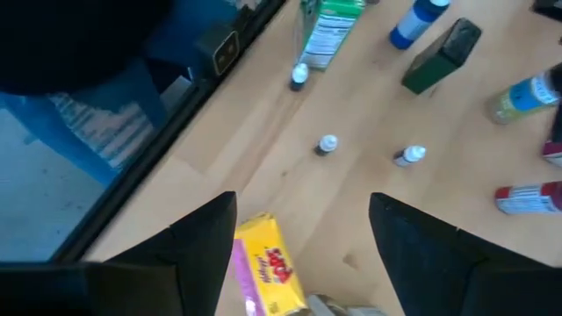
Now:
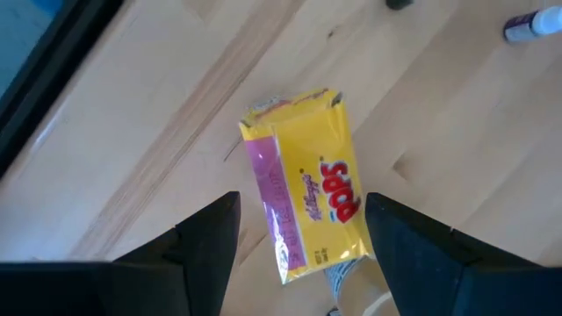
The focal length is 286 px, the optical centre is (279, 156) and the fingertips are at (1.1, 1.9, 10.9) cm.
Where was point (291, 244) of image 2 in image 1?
[255, 300]
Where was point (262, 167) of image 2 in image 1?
[236, 255]
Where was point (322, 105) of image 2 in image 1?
[264, 220]
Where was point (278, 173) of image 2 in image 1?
[244, 258]
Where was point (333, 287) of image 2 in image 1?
out of view
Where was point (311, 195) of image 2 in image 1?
[262, 268]
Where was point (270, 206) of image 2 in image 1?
[241, 278]
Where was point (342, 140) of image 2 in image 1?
[276, 236]
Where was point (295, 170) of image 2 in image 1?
[253, 255]
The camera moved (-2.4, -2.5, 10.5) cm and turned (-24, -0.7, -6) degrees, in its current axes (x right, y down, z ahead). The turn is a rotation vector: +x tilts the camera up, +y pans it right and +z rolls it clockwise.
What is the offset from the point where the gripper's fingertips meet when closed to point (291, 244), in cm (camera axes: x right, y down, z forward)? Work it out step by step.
In image 1: (255, 300)
Lens distortion: small
Without the rotation = (255, 300) rotated by (24, 0.7, 6) degrees = (253, 167)
Disparity in y = 167 - 244 = -77 px
Pixels from centre = 167 - 156 = 11 px
Depth = (focal length * move down - pixels from centre * move ahead) / disparity = (286 * (-2.5) - 11 * 10.5) / (-77) = (-715 - 115.5) / (-77) = -830.5 / (-77) = 10.8 cm
Right of the camera = (x - centre x) * depth / focal length = (291 - 279) * 10.8 / 286 = 0.5 cm
Down from the camera = (y - centre y) * depth / focal length = (244 - 156) * 10.8 / 286 = 3.3 cm
Offset = (right, down, depth) - fingertips = (0.5, 3.3, 10.8) - (1.1, 1.9, 10.9) = (-0.6, 1.4, -0.1) cm
If I closed now, would that point be between the fingertips? maybe
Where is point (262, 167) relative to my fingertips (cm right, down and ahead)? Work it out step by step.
In image 1: (236, 255)
Lens distortion: small
Without the rotation = (236, 255) rotated by (24, 0.7, 6) degrees = (238, 127)
Disparity in y = 127 - 167 = -40 px
Pixels from centre = 127 - 156 = -29 px
Depth = (focal length * move down - pixels from centre * move ahead) / disparity = (286 * (-2.5) - (-29) * 10.5) / (-40) = (-715 - (-304.5)) / (-40) = -410.5 / (-40) = 10.3 cm
Right of the camera = (x - centre x) * depth / focal length = (262 - 279) * 10.3 / 286 = -0.6 cm
Down from the camera = (y - centre y) * depth / focal length = (167 - 156) * 10.3 / 286 = 0.4 cm
Offset = (right, down, depth) - fingertips = (-0.6, 0.4, 10.3) - (1.1, 1.9, 10.9) = (-1.7, -1.5, -0.6) cm
If I closed now, would that point be between the fingertips? maybe
